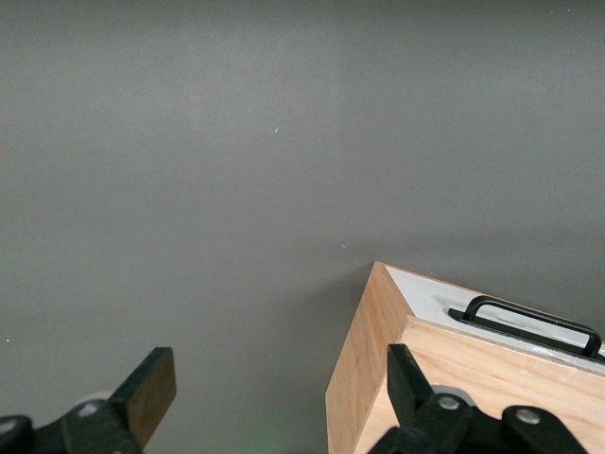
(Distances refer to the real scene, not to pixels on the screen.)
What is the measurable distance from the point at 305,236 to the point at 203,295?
7.73 inches

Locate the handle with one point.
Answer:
(525, 322)

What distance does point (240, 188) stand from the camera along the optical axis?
56.6 centimetres

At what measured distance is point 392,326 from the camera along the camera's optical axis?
16.37 inches

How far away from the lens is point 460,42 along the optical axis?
51.6 cm

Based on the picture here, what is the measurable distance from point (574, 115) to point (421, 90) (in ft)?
0.75

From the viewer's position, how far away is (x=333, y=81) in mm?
530

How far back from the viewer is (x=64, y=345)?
0.63 m

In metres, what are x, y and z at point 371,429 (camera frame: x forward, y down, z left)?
(0.408, 0.223, -0.075)

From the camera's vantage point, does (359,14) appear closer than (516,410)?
No

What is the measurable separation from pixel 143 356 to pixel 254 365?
195mm

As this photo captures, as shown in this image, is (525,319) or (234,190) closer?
(525,319)

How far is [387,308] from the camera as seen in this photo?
0.46 metres

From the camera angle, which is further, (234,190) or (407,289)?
(234,190)

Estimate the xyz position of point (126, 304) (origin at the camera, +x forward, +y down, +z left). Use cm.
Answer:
(61.1, 12.3, 30.1)

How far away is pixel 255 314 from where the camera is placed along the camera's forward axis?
61.0cm

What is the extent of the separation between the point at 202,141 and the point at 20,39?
11.56 inches

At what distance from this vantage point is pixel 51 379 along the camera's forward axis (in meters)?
0.65
